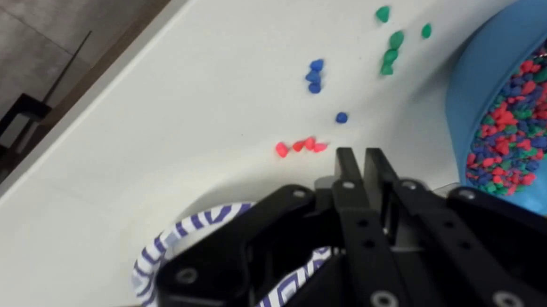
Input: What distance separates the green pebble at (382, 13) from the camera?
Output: 20.0 cm.
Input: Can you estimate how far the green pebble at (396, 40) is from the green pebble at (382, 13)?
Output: 2.1 cm.
